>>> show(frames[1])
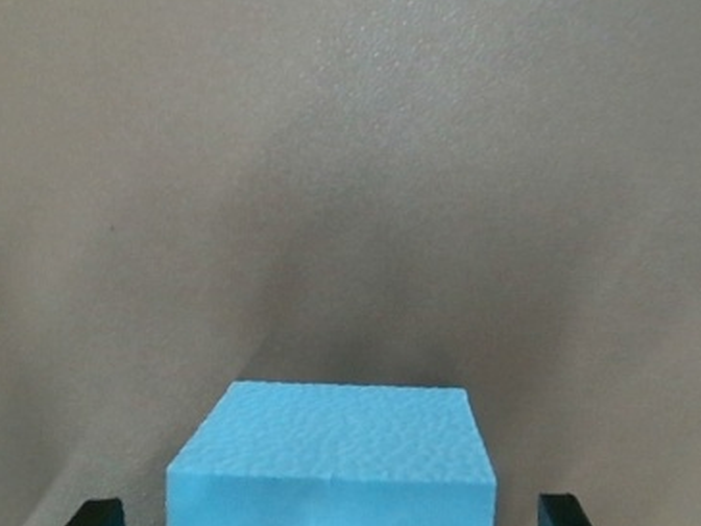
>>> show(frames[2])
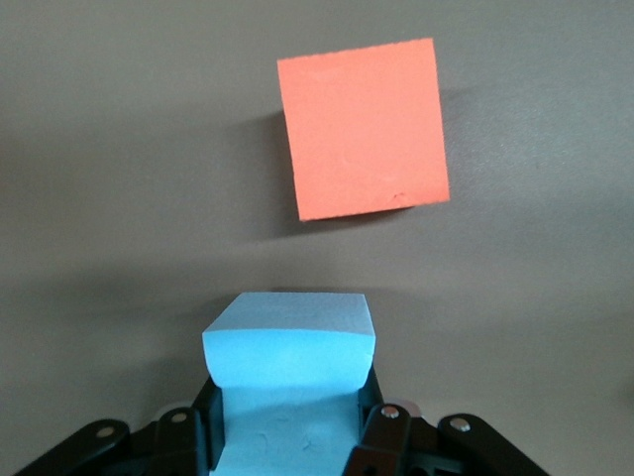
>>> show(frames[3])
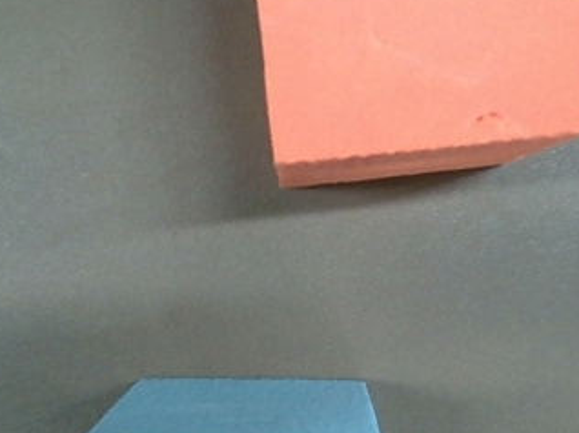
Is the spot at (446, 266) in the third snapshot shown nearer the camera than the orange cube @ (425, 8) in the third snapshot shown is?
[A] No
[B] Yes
A
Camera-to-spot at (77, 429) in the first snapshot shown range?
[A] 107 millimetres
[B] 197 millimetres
B
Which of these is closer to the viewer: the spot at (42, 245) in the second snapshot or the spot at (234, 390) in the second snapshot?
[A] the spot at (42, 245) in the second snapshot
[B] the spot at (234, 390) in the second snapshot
B
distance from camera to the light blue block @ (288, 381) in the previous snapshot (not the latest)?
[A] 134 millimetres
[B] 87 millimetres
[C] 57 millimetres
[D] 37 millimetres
A
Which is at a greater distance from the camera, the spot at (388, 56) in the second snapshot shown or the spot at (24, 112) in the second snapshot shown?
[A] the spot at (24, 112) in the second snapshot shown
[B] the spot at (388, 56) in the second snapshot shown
A
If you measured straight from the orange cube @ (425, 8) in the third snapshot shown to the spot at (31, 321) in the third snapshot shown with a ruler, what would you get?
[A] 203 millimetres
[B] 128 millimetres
B
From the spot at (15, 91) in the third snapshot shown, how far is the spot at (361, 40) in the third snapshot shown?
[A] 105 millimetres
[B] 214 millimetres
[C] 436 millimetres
A
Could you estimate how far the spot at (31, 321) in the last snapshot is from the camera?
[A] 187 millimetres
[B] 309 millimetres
A
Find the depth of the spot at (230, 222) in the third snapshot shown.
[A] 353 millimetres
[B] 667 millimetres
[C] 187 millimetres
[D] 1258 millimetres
C
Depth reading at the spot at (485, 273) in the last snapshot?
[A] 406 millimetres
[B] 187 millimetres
B
